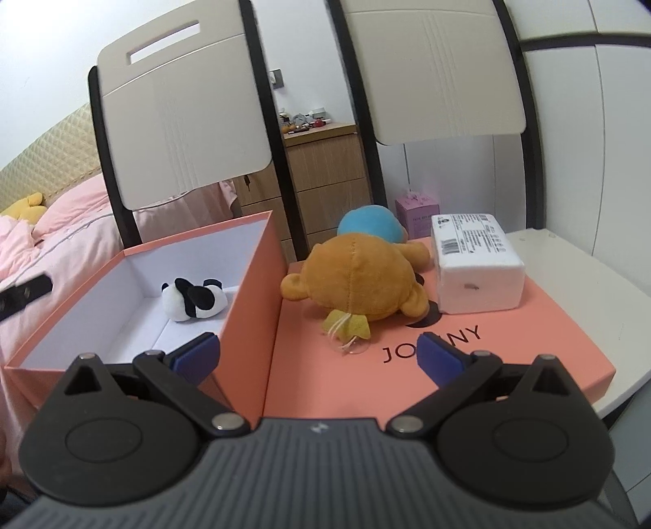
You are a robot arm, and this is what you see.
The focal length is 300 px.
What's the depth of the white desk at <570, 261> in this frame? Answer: Roughly 13.7 inches
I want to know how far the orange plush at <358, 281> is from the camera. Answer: Roughly 10.2 inches
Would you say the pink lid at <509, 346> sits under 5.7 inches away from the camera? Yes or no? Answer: No
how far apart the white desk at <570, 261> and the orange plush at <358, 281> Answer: Roughly 14.4 inches
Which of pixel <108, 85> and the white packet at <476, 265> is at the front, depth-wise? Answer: The white packet at <476, 265>
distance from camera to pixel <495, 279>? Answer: Roughly 9.7 inches
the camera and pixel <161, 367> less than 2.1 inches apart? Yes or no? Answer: No
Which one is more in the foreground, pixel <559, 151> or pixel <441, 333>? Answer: Pixel <441, 333>
